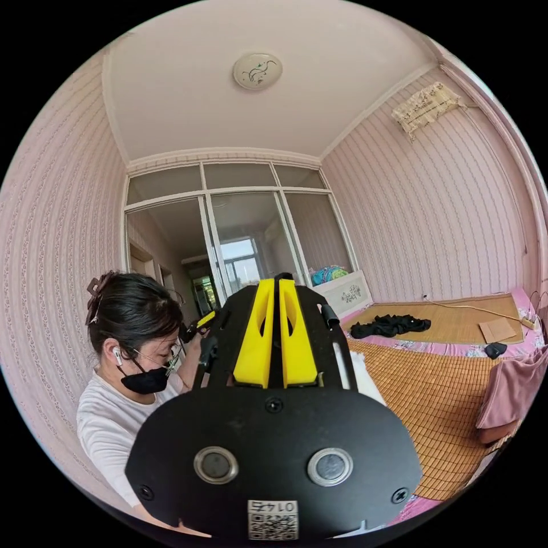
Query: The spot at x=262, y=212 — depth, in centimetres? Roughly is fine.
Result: 167 cm.
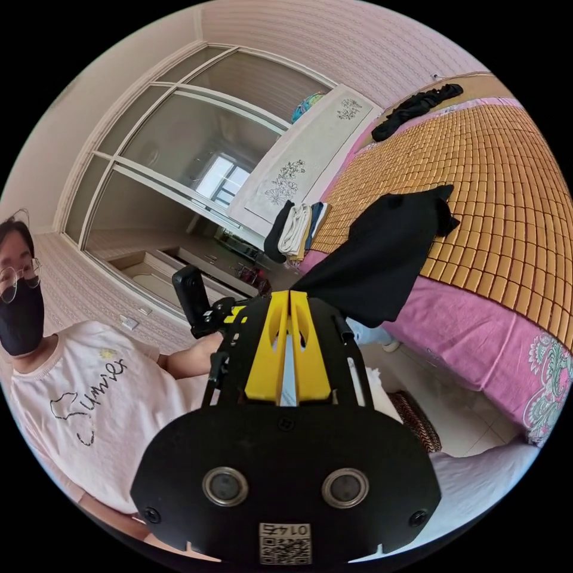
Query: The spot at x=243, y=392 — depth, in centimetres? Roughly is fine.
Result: 6 cm.
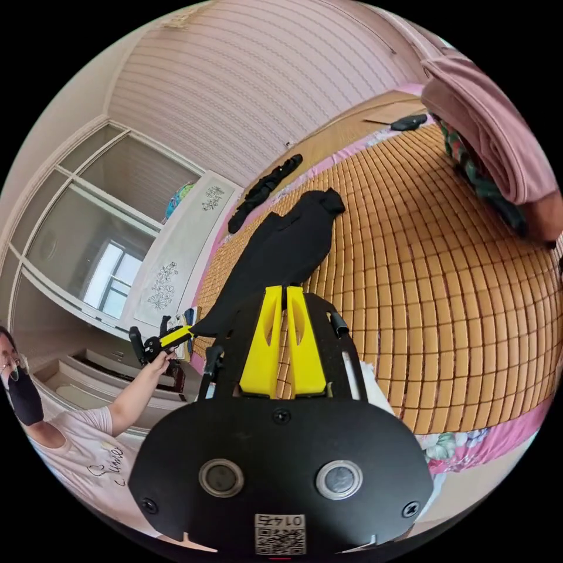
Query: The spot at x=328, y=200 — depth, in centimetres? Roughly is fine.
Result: 37 cm.
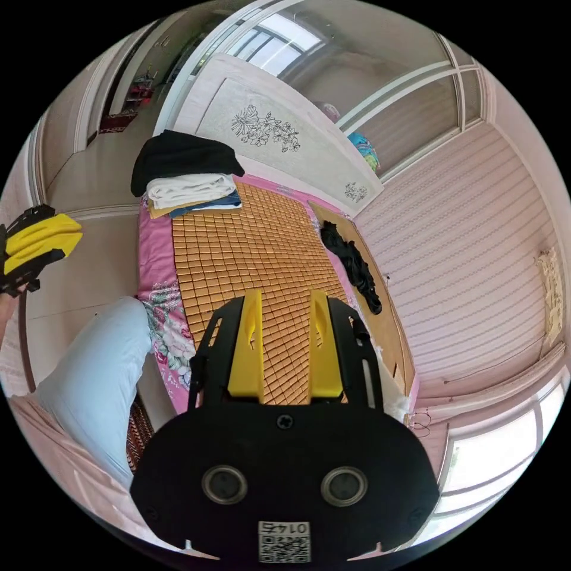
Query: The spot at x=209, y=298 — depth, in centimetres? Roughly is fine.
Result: 40 cm.
